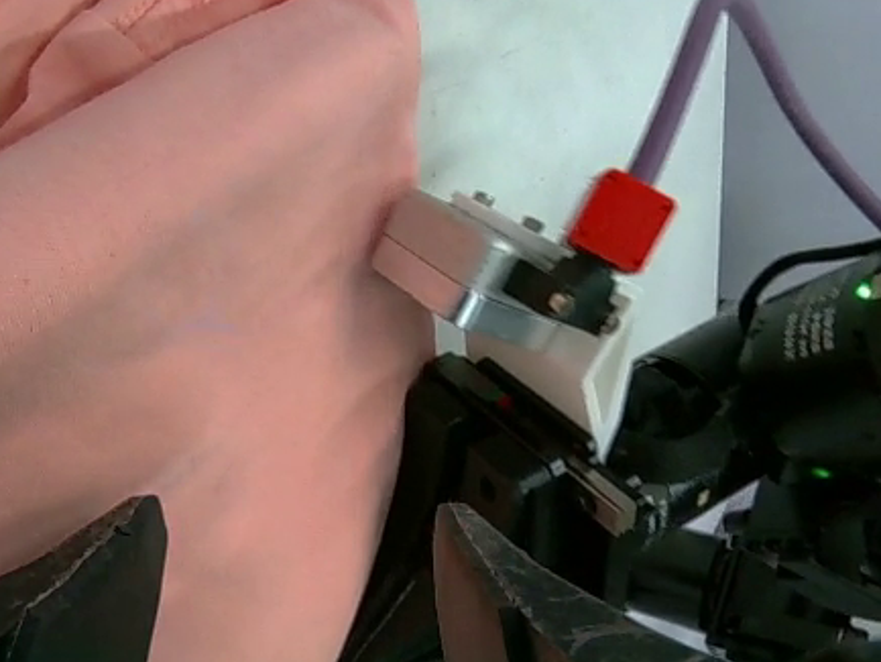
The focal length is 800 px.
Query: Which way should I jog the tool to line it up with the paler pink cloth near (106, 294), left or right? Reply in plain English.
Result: With respect to the fingers, the paler pink cloth near (106, 294) is located on the left.
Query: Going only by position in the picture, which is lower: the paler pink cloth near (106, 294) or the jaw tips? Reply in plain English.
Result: In the picture, the jaw tips appear lower than the paler pink cloth near (106, 294).
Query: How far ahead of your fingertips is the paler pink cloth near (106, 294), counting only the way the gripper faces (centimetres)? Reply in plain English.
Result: The gripper's remaining advance to be level with the paler pink cloth near (106, 294) is 2.7 centimetres.
